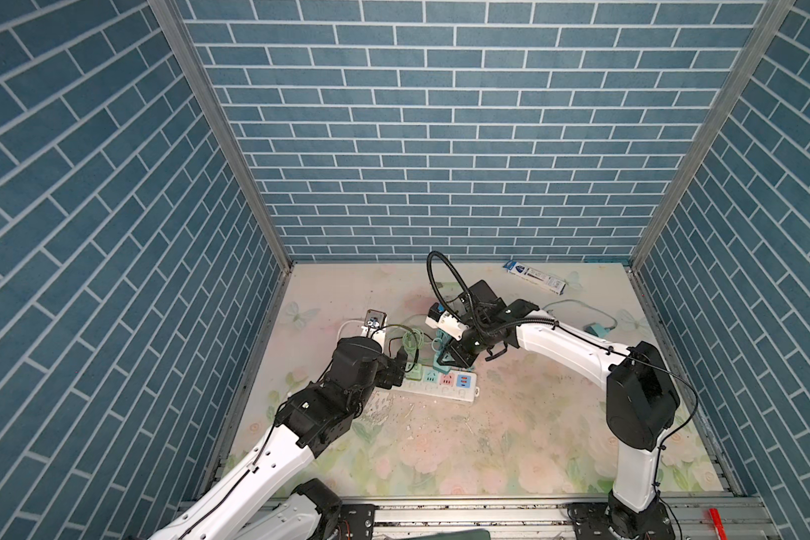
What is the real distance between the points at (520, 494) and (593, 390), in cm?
32.1
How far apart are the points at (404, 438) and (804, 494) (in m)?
0.791
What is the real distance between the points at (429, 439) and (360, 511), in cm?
20.4
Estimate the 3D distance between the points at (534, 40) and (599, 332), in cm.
73.7
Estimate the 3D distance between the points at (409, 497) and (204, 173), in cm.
87.9
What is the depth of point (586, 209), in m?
1.117
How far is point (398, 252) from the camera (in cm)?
125.7
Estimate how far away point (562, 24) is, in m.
0.760
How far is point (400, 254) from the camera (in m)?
1.256
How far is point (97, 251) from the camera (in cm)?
59.2
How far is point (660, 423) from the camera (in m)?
0.515
